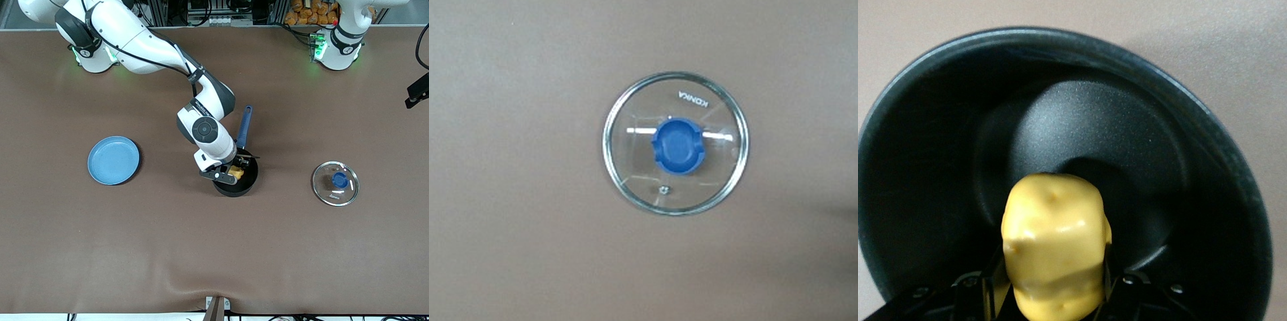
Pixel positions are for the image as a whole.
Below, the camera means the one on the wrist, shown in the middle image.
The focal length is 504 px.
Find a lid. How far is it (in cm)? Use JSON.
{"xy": [678, 144], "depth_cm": 54.5}
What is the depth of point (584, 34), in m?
0.585
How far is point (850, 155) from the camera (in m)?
0.615
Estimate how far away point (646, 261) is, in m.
0.633
